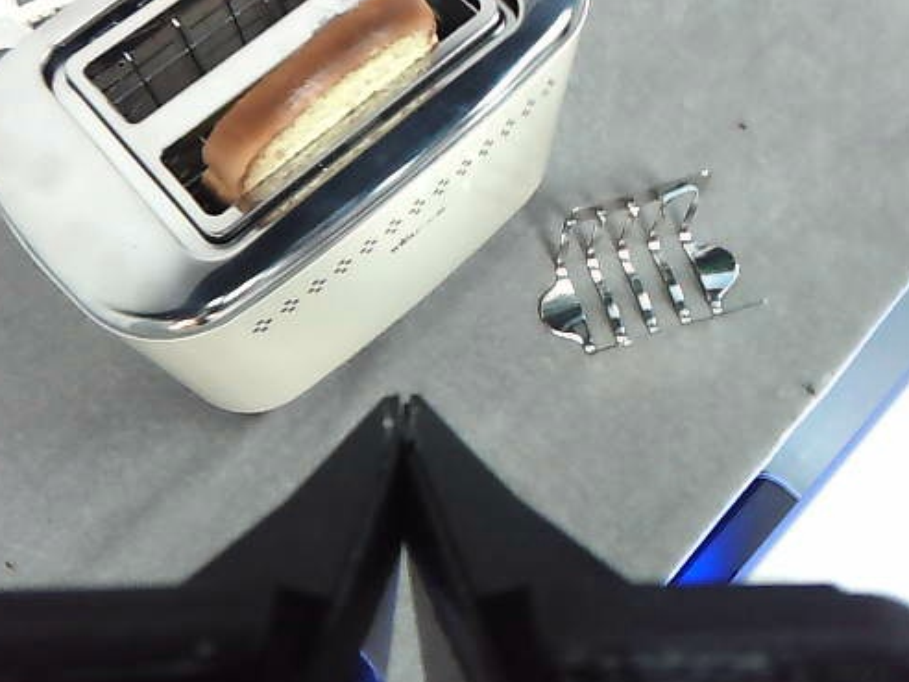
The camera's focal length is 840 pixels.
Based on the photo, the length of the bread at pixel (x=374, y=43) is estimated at 0.11 meters.
